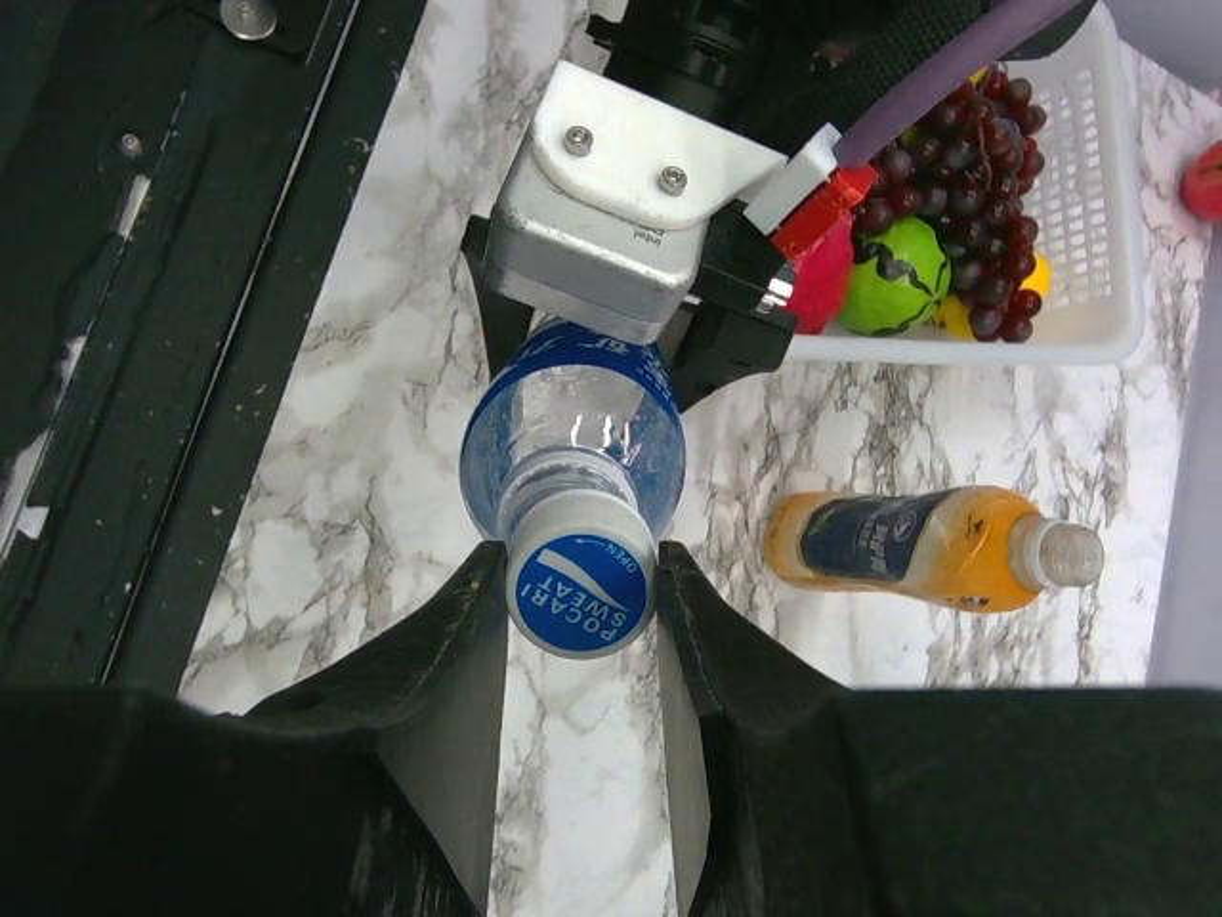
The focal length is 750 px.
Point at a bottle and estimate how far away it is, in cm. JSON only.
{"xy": [969, 549], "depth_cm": 34.6}
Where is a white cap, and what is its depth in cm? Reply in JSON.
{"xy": [583, 549], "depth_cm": 13.2}
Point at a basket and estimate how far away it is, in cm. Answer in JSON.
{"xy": [1083, 201], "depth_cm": 52.7}
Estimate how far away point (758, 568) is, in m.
0.512
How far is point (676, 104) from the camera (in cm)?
21.2
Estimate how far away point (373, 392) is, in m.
0.437
